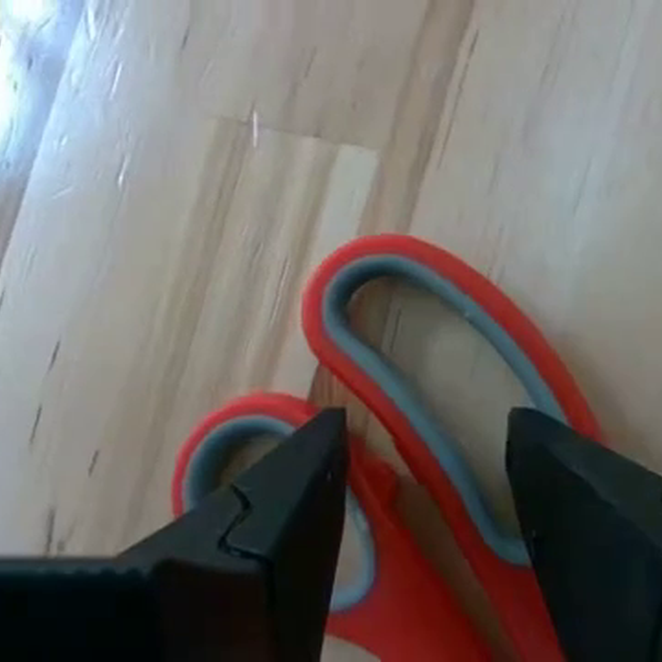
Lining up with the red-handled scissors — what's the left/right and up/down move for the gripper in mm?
left: 7 mm; down: 28 mm

